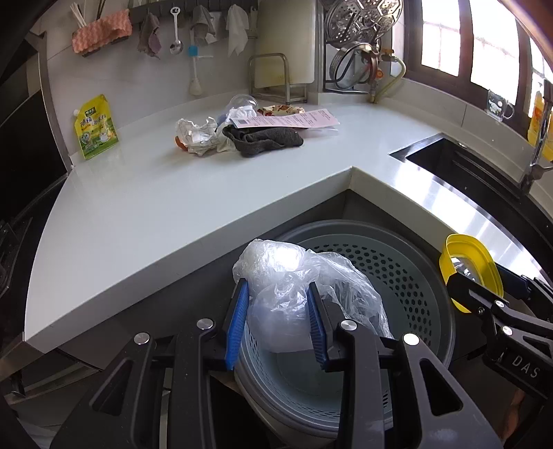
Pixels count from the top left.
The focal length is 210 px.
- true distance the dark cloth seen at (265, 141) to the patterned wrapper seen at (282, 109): 0.155 meters
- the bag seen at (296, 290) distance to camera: 0.110 meters
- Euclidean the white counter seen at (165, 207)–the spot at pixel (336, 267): 0.191 meters
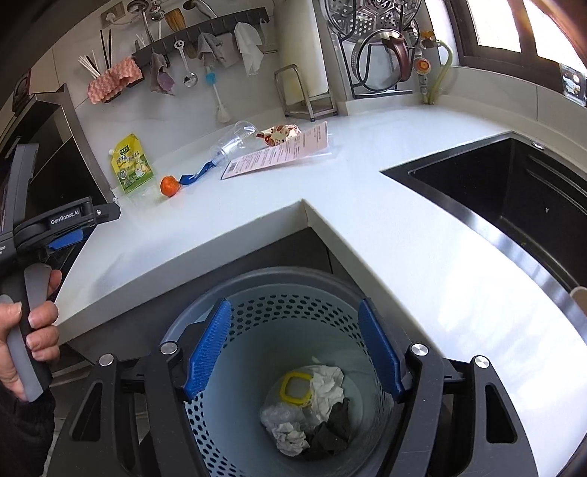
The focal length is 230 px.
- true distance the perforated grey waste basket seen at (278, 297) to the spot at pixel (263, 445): 0.275 meters
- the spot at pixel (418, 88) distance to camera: 0.505 meters
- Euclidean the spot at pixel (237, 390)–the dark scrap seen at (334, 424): 0.170 meters
